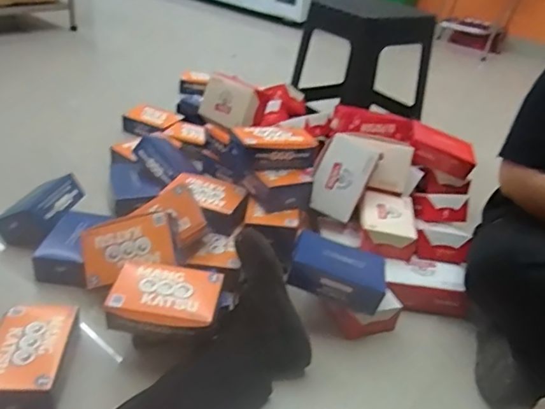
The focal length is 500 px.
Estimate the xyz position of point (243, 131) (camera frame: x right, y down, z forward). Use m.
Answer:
(-0.065, -0.163, 1.113)

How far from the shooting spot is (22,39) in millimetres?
2358

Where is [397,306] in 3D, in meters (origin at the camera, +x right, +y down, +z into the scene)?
(0.240, 0.196, 0.952)

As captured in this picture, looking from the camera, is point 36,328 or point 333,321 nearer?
point 36,328

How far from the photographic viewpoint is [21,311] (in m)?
0.833

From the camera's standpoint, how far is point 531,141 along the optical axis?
97.2cm

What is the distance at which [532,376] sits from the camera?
0.921 metres

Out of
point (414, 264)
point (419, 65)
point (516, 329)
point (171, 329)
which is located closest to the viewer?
point (171, 329)

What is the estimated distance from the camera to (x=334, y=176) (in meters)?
1.119

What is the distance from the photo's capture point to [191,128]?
1.524 meters

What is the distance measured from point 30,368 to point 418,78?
1.279m

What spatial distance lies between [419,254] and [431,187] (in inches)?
12.78

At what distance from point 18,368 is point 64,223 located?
1.267ft

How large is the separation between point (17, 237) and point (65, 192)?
0.451 ft

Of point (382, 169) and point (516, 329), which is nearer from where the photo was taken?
point (516, 329)

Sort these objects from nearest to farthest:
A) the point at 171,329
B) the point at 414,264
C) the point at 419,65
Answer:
the point at 171,329 < the point at 414,264 < the point at 419,65

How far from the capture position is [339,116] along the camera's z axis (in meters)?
1.300

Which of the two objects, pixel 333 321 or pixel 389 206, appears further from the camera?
pixel 389 206

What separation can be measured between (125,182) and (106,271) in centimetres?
40.1

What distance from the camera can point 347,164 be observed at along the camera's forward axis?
1.119 metres

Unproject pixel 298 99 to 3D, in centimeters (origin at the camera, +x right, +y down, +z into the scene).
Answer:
(7.6, -30.3, 143.8)

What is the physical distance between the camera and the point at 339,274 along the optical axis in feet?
2.916

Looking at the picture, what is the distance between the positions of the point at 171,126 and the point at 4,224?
617 mm
